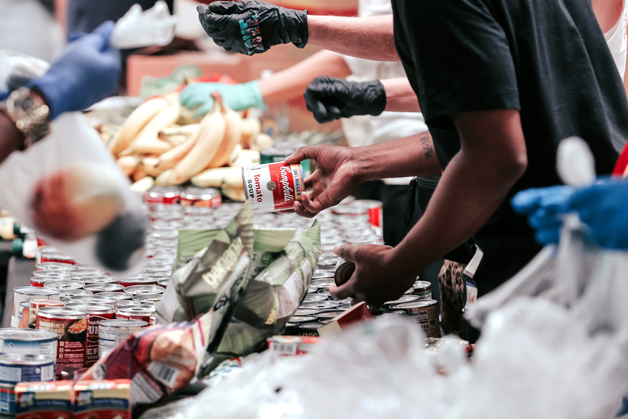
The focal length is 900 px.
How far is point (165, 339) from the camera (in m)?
1.333
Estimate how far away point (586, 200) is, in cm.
115.8
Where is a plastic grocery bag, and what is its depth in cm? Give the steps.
Position in the image: (83, 202)
Opposite edges: (14, 152), (142, 253)
Span in the image = √((142 − 14)² + (253 − 152)²) = 163 px
Actual span ≈ 25.3 cm
Distance from the camera = focal length × actual span ÷ span in the image = 900 × 25.3 ÷ 163 = 139.7 cm
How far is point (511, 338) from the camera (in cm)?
112.8
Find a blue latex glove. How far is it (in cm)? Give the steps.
Position in the image: (82, 73)
Opposite edges: (49, 109), (113, 23)
Span in the image = √((113 − 49)² + (109 − 23)²) = 107 px
Actual span ≈ 16.1 cm
Distance from the camera = focal length × actual span ÷ span in the image = 900 × 16.1 ÷ 107 = 135.4 cm
